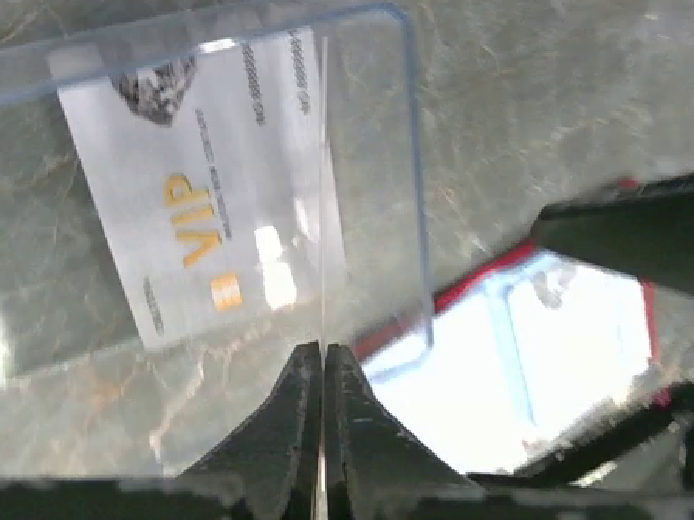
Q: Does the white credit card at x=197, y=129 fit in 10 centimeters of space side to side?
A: Yes.
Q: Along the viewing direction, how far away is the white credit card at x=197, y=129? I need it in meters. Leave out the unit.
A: 0.193
